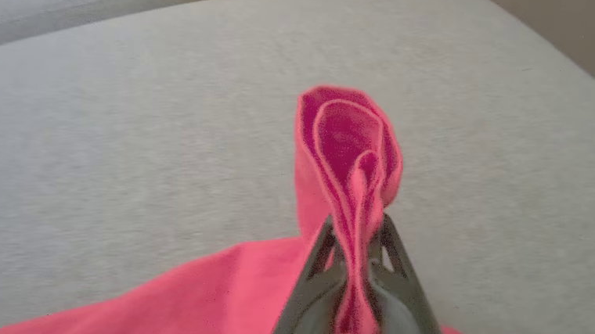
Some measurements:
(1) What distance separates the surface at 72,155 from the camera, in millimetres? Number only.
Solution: 267
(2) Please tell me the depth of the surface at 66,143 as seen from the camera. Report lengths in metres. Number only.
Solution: 0.277
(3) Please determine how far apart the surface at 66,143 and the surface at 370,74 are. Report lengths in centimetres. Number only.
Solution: 21.7
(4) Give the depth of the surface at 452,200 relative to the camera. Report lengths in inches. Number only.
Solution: 8.3
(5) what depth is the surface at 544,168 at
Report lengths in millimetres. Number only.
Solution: 220
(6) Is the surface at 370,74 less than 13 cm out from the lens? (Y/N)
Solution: N.
